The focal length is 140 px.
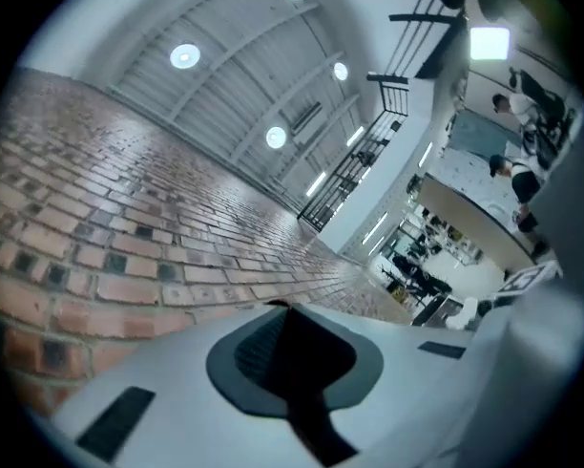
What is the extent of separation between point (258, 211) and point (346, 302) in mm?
1107

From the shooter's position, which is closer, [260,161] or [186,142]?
[186,142]

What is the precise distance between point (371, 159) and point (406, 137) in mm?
1117

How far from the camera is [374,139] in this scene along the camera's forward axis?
3.510 metres

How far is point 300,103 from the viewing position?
11.450 ft

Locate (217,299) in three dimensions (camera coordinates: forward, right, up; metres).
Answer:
(0.300, -0.175, -0.155)

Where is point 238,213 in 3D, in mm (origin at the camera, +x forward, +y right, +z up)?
(923, -362, 137)

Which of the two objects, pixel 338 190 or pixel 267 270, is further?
pixel 338 190

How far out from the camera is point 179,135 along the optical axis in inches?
87.17

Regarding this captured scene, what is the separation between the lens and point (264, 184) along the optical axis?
4486 mm

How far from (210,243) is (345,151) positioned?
6713mm

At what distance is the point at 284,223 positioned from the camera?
1.825 meters

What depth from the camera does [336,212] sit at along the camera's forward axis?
3.257 metres

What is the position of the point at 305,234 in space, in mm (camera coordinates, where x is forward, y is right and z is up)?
(2302, 222, -8)

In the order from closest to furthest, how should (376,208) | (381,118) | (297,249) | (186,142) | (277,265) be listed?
(277,265), (297,249), (186,142), (376,208), (381,118)

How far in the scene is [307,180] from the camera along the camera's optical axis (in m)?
5.611

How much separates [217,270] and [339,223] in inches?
121.80

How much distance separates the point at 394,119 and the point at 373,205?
11.740ft

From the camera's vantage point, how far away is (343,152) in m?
5.550

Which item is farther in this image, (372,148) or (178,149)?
(372,148)

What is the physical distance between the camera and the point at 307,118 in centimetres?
378.1

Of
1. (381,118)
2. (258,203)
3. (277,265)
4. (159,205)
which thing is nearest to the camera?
(159,205)

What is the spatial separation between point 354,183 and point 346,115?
369.4cm
